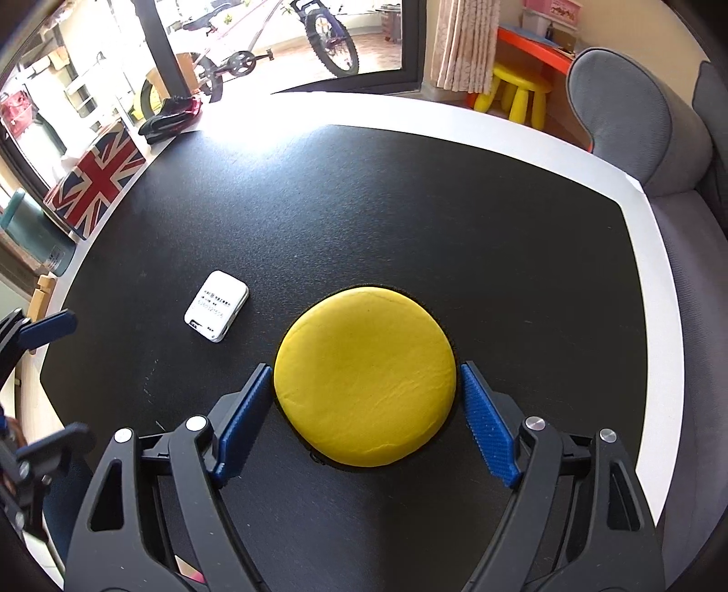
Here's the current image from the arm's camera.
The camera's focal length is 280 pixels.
Is the surface at [422, 400] more in the foreground than the surface at [482, 201]?
A: Yes
B: No
A
Is the surface at [266, 496] more in the foreground than the round yellow case at [364, 378]?
A: Yes
B: No
B
Is the surface at [150, 165] more in the foreground than the surface at [239, 446]?
A: No
B: Yes
A
Is the surface at [305, 206] more in the foreground than the surface at [571, 315]?
A: Yes
B: No
B
Estimate how far the surface at [266, 496] lies from the round yellow case at [364, 378] in the physical scene.
A: 57 mm
B: 114 mm
B
What's the distance between the surface at [571, 315] and the surface at [305, 206]?
A: 28 mm
B: 56 mm
C: 228 mm
D: 113 mm
C
